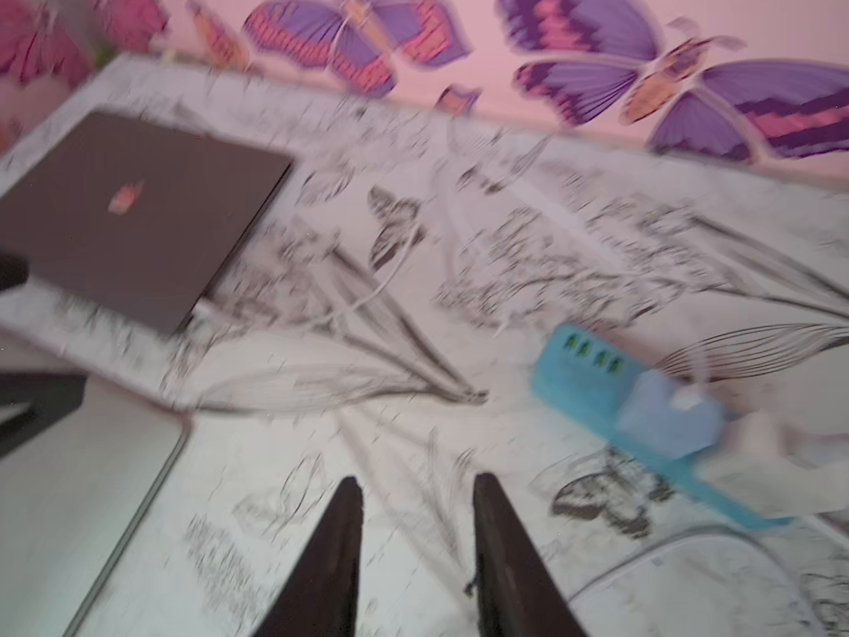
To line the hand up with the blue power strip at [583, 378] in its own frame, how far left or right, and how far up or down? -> 113 mm to the right, 109 mm down
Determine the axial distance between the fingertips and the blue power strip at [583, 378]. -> 165 mm
